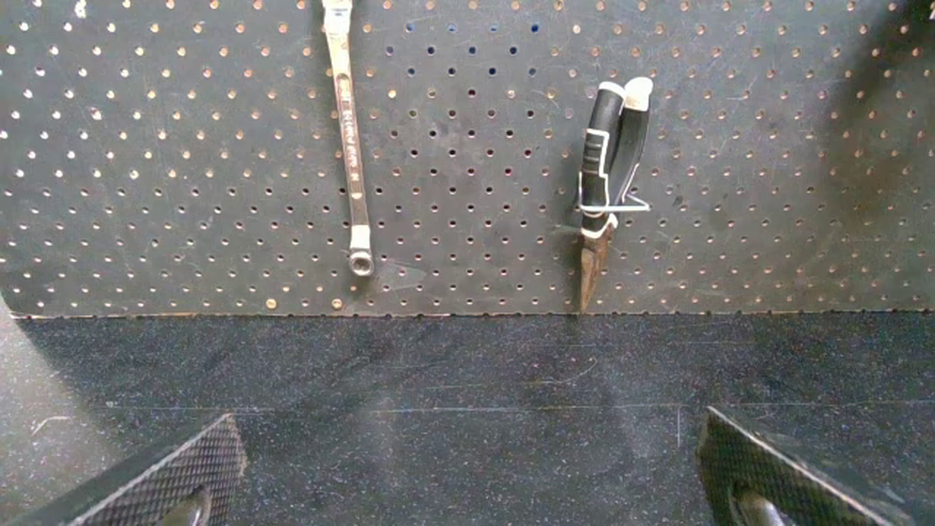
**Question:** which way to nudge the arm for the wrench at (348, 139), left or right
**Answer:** Left

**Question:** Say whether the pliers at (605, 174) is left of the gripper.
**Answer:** No

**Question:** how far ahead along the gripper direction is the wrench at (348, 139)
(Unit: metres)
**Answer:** Approximately 0.238 metres

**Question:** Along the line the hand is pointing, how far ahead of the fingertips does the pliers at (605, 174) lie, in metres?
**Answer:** Approximately 0.229 metres

